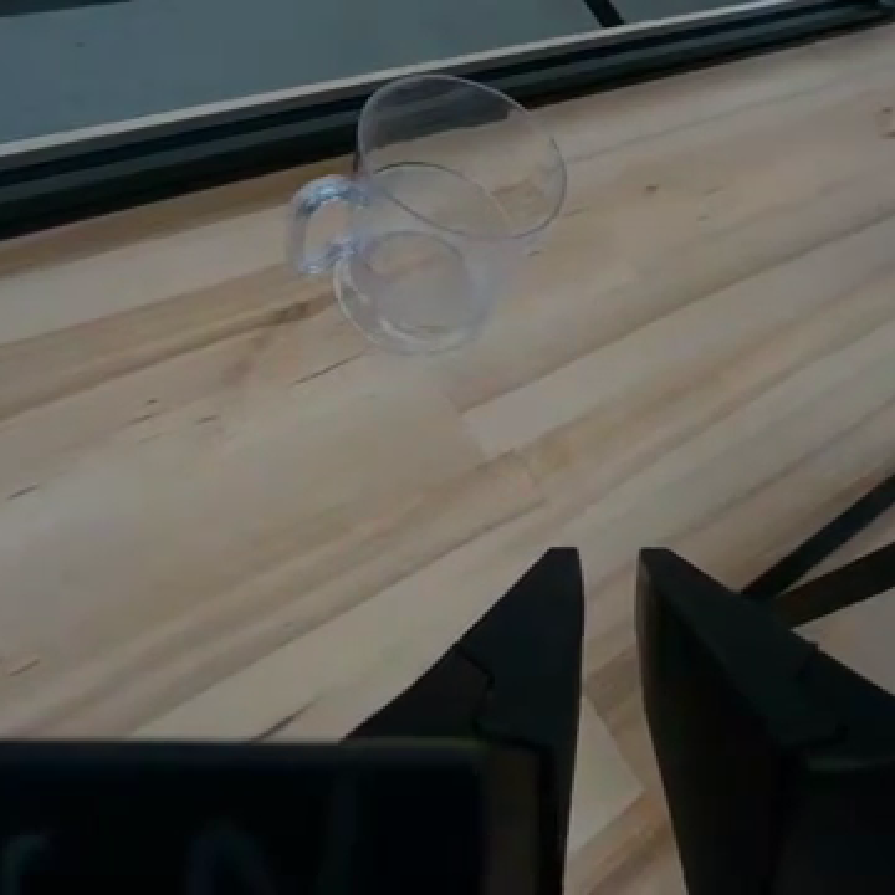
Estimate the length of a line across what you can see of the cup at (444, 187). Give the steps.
Actual size ≈ 10.5 cm
Endpoints: (348, 315), (510, 101)
Apparent size = √((510 - 348)² + (315 - 101)²) = 268 px
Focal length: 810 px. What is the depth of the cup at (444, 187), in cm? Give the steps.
Depth = focal length × actual size / apparent size = 810 × 10.5 / 268 = 31.7 cm
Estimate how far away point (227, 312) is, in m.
0.308
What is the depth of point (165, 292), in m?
0.302
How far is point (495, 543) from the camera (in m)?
0.311
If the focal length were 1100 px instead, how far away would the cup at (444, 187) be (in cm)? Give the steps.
Depth = focal length × actual size / apparent size = 1100 × 10.5 / 268 = 43.1 cm
